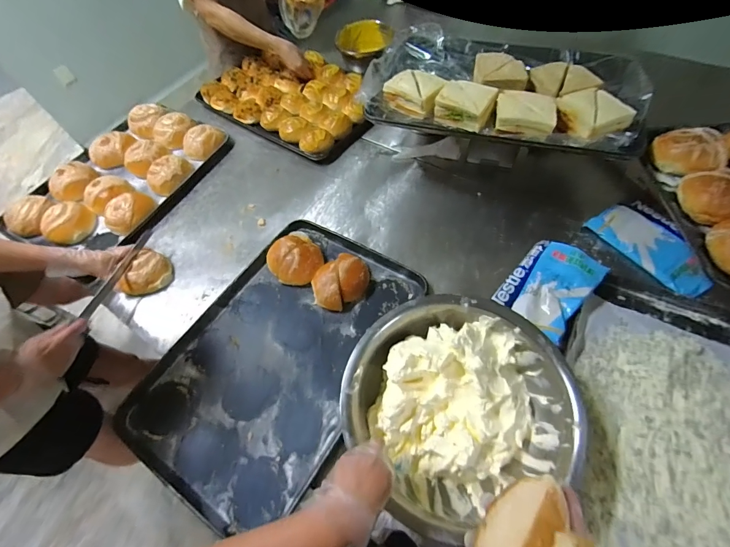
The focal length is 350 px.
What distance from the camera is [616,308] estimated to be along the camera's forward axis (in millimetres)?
721

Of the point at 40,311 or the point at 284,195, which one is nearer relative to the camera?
the point at 284,195

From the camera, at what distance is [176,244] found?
94.5cm

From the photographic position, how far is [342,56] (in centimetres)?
127.4

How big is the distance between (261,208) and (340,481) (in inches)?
29.62

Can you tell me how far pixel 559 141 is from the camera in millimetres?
738

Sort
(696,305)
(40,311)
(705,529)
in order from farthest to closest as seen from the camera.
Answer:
(40,311)
(696,305)
(705,529)

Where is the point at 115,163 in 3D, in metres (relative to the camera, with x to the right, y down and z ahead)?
(-0.781, -0.344, 1.095)

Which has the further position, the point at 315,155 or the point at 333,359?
the point at 315,155

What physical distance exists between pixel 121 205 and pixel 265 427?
71.8 cm

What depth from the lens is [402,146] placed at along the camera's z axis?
102.6cm

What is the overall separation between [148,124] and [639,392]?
57.98 inches

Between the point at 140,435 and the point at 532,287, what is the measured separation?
843 millimetres

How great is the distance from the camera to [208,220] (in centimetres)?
98.0

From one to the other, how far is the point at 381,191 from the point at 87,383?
930 mm

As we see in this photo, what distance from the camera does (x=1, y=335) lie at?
0.64 meters

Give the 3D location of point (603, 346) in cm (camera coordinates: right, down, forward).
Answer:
(47.3, 14.4, 69.3)

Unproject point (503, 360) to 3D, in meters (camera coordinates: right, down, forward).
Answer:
(0.252, 0.159, 0.636)

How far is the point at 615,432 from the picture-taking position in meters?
0.60

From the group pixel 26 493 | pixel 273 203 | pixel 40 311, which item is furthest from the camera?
pixel 40 311

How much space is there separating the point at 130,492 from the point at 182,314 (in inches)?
42.75

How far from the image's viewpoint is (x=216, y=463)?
65.1 cm

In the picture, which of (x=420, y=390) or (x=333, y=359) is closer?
(x=420, y=390)
